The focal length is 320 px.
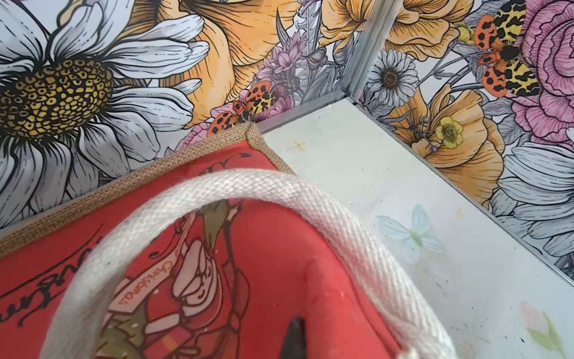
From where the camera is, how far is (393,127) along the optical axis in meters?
0.74

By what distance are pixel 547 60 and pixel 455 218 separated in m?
0.29

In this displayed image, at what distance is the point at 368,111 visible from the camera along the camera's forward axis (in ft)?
2.53

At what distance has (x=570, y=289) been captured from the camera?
0.51 m

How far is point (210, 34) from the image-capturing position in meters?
0.40

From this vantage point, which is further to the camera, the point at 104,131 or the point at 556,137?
the point at 556,137

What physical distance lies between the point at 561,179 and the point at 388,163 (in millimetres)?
304

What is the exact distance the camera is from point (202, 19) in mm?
381

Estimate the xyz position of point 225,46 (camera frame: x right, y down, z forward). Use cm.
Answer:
(-8.2, -17.1, 43.3)

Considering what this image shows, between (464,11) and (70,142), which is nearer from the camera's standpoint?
(70,142)

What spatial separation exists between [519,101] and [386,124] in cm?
28.0

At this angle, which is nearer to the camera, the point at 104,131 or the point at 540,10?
the point at 104,131

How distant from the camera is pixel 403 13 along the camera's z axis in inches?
24.29

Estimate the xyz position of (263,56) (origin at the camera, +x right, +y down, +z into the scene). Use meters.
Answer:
(-0.036, -0.182, 0.496)

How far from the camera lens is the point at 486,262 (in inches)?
19.83

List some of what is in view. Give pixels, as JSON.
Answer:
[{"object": "white rope handle", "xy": [211, 186]}]

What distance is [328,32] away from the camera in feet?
1.89

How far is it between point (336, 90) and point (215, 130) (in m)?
0.34
